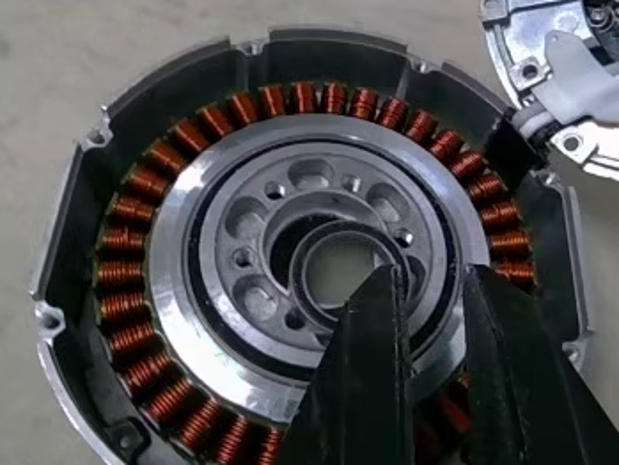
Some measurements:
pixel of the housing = 300,338
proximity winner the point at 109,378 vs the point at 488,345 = The point at 488,345.
